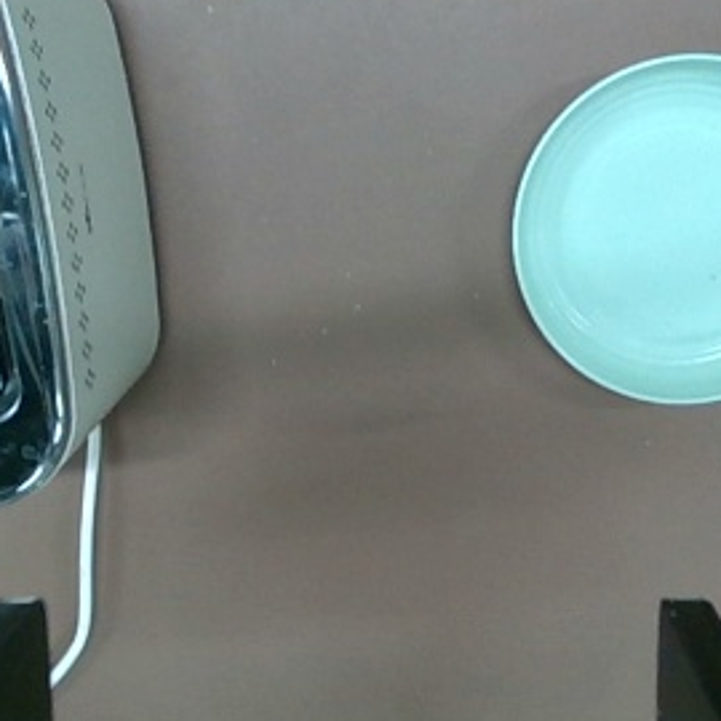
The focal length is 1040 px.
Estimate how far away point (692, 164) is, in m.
0.591
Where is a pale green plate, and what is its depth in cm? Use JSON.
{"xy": [690, 206], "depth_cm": 59.5}
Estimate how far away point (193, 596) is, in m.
0.631
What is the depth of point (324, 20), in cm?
58.1
